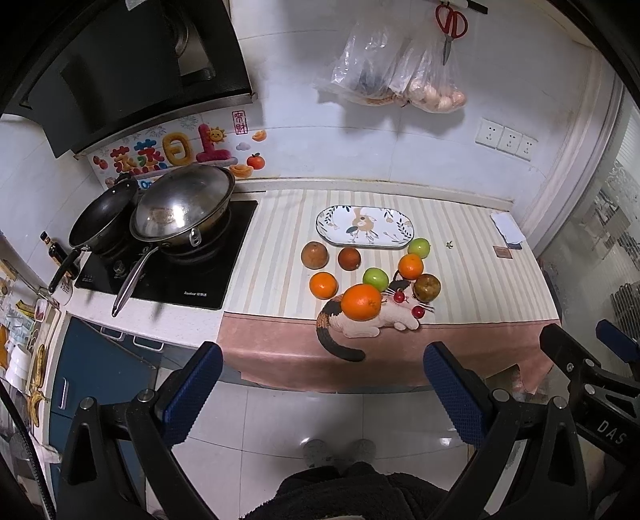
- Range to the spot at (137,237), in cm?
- 47.0 centimetres
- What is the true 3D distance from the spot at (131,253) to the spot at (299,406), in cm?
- 99.4 centimetres
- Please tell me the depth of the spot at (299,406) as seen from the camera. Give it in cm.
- 106.8 centimetres
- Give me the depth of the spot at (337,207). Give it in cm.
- 70.6 centimetres
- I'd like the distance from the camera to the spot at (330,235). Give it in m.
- 0.652 metres
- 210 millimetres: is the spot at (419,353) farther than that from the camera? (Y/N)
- Y
